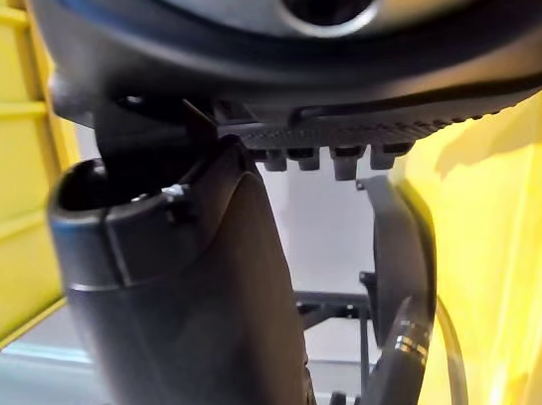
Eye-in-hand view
Between the spot at pixel (296,143) and the spot at pixel (432,327), the lens is nearest to the spot at pixel (296,143).
Between the spot at pixel (516,97) and the spot at pixel (257,141), the lens is nearest to the spot at pixel (516,97).
Going straight from the spot at pixel (432,327) to the spot at pixel (296,143) covers 14.0 centimetres.
Measured from the camera, the spot at pixel (250,349) is 7.1 centimetres away.
In camera coordinates, the spot at pixel (233,135) has a depth of 7.2 centimetres.
The spot at pixel (62,180) appears at a camera distance of 6.7 centimetres.
The straight-line distance between the spot at pixel (250,349) and the spot at pixel (516,97) is 7.9 centimetres.
